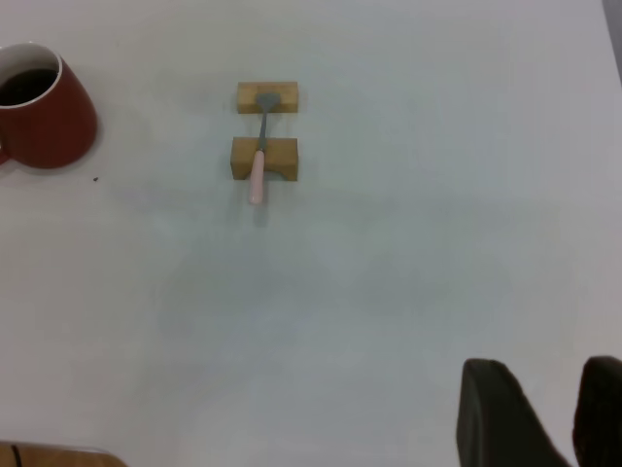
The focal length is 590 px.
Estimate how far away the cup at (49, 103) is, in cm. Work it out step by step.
Physical size ≈ 10.8 cm
Edge pixels: (49, 49), (49, 168)
Size in pixels = 168 - 49 = 119 px
Distance = focal length · physical size / size in pixels = 590 · 10.8 / 119 = 53.5 cm
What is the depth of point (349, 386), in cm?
46.8
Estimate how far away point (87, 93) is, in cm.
61.5
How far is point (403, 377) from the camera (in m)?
0.472
